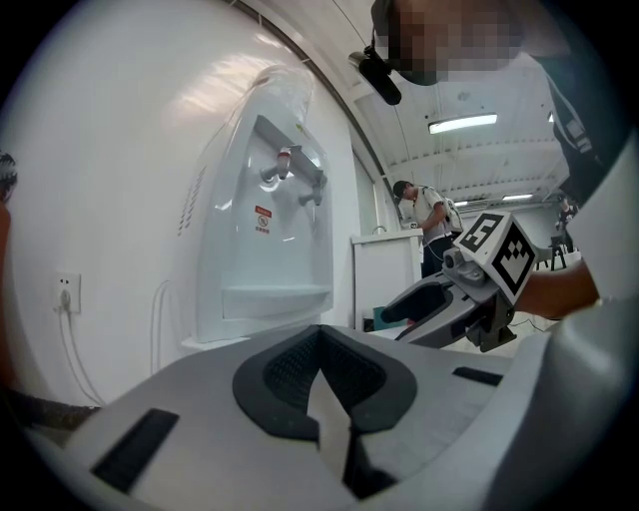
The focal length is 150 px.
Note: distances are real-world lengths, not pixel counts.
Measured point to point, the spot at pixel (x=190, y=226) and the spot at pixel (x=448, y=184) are 518.0 cm apart.
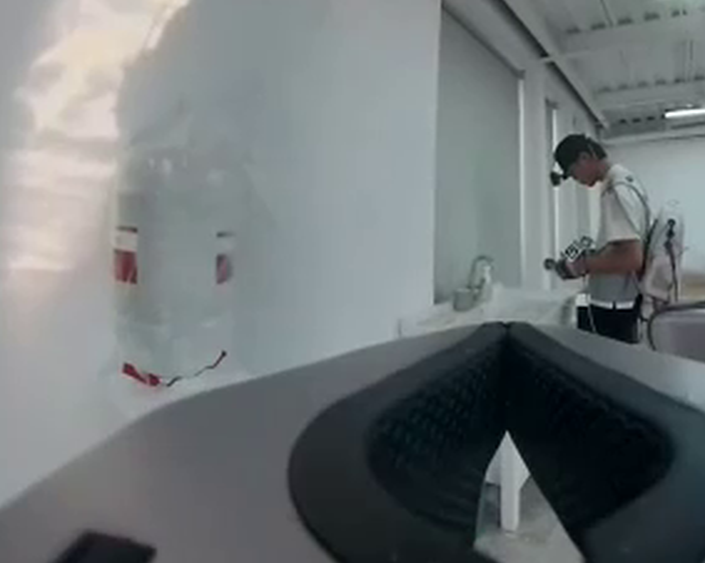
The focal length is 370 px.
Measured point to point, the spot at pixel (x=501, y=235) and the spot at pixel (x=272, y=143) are 200.6 cm apart.
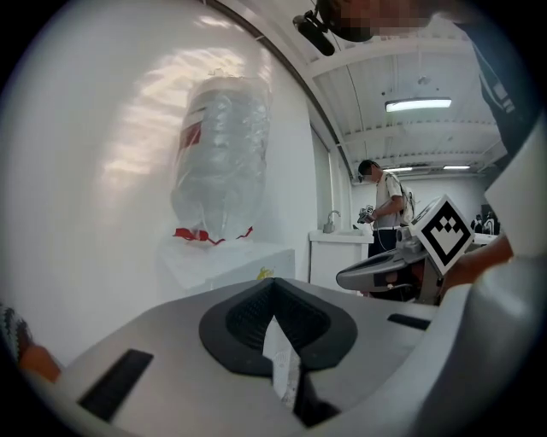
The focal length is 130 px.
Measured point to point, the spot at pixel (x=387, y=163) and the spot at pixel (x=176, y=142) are 526.8 cm apart.
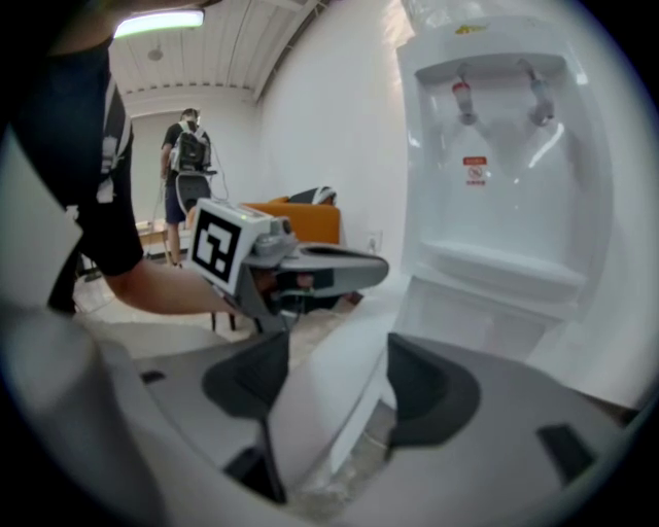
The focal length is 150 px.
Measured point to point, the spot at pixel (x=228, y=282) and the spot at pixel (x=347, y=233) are 71.6 cm apart.
